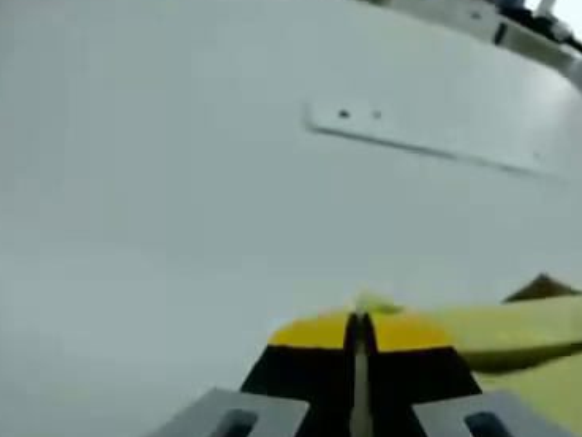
What is the Euclidean distance between the point at (x=517, y=266) and the point at (x=163, y=192)? In metres, please.
=> 0.238 m
depth of the point at (x=517, y=266)
In metres, please.
=> 0.191 m
What's the depth to the point at (x=163, y=192)? In metres, please.
=> 0.198 m
how about the point at (x=559, y=216), is it farther than 0.1 m from the camera
Write 1 for yes and 0 for no.
=> 1
What's the depth to the point at (x=111, y=355)? In metres, please.
=> 0.130 m
